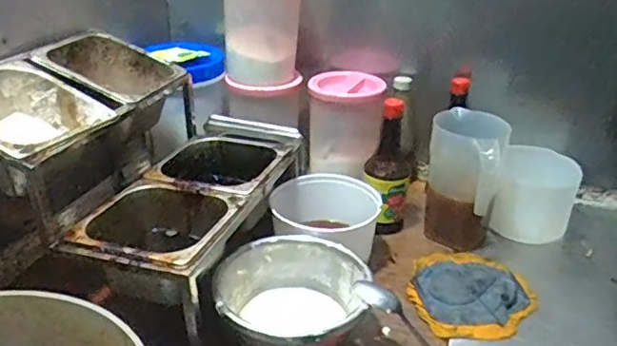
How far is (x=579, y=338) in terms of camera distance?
78.9 cm

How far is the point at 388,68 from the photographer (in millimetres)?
1332

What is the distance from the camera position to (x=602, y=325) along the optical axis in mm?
826

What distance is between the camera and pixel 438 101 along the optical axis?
1282mm

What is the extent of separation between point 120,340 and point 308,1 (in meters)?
1.008

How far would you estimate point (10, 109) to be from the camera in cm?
81.8

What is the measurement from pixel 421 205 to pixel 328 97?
26.3cm

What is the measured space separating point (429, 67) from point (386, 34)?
4.90 inches

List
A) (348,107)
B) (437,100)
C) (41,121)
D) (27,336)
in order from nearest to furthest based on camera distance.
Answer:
(27,336), (41,121), (348,107), (437,100)

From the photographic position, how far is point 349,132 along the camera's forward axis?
1.083m

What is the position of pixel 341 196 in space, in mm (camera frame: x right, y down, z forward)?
(54, 38, 950)

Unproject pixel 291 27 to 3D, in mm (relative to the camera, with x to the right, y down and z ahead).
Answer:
(-31, -274, 1087)

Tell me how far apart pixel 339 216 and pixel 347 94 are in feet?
0.764

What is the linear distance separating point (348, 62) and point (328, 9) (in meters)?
0.133

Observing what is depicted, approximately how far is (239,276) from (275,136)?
27.2 cm

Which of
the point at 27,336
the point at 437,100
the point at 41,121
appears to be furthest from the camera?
the point at 437,100

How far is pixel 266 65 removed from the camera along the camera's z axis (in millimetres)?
1093

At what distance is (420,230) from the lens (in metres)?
1.004

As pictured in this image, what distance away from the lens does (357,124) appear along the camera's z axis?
107.0 cm

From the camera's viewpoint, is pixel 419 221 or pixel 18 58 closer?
pixel 18 58

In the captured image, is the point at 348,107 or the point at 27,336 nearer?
the point at 27,336

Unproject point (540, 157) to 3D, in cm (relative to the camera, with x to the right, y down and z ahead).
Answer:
(42.2, -2.9, 105.7)

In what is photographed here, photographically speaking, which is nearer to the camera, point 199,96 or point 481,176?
point 481,176
